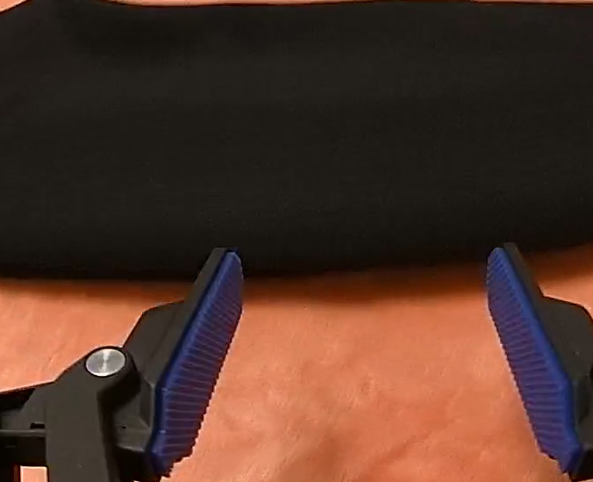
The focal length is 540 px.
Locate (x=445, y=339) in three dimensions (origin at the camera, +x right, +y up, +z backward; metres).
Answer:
(0.050, -0.035, -0.180)

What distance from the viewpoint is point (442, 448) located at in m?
0.158

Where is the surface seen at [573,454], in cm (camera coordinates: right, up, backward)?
(3.7, -3.3, -6.6)

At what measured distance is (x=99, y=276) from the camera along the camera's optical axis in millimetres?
224

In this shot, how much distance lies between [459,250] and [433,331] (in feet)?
0.100

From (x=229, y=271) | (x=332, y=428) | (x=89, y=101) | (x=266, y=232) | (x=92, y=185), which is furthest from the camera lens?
(x=89, y=101)

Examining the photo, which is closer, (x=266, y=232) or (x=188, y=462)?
(x=188, y=462)

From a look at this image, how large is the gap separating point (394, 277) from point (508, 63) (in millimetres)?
116

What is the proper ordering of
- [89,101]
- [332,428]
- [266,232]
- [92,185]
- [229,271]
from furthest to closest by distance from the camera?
[89,101]
[92,185]
[266,232]
[332,428]
[229,271]

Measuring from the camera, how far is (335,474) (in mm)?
162

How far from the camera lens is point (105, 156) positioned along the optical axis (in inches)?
9.84

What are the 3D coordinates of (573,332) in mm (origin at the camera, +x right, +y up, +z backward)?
(47, -18, -85)

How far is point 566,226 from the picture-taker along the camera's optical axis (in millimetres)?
178

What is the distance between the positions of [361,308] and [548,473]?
88 mm

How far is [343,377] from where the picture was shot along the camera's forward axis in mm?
181

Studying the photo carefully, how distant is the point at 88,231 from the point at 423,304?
0.466ft

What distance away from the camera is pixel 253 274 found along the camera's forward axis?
20.8 cm

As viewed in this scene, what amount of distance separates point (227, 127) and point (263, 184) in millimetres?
42

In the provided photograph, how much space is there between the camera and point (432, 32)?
25.1 cm

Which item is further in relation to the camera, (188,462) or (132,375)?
(188,462)

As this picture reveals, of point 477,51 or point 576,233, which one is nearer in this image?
point 576,233

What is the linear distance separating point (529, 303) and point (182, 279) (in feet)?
0.488

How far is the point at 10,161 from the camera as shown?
0.872ft
